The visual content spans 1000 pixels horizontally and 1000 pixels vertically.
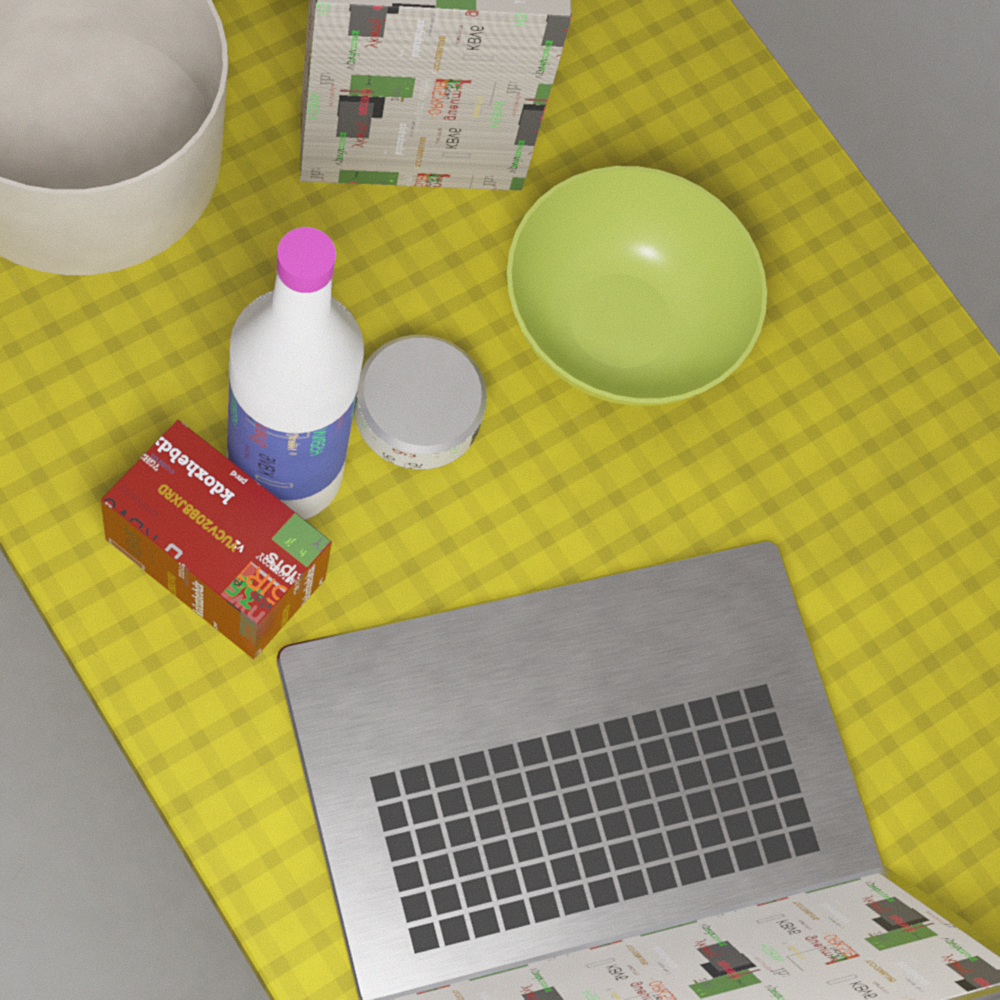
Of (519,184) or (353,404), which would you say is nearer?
(353,404)

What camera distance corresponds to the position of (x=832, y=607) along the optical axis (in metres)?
1.38

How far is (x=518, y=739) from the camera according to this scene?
1307mm

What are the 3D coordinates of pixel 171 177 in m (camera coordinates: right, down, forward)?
(-0.208, -0.204, 1.322)

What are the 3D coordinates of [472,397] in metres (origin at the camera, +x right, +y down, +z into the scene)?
(-0.018, -0.067, 1.361)

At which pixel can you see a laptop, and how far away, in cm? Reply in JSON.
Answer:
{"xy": [609, 802], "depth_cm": 129.9}

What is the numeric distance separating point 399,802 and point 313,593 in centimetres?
14.9

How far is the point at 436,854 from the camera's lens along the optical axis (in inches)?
50.17

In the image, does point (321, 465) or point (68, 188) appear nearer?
point (321, 465)

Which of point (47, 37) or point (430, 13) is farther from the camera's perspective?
point (47, 37)

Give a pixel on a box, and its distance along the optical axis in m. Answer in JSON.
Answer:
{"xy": [427, 90], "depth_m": 1.336}

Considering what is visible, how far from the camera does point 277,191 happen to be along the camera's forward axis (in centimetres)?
143.6

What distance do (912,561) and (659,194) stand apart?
0.30m

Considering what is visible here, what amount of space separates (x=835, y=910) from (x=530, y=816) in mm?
193

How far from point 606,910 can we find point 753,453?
13.04 inches

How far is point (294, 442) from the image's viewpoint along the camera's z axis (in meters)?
1.23

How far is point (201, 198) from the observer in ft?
4.59

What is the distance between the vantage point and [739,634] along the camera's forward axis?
4.435 feet

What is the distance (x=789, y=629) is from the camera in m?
1.36
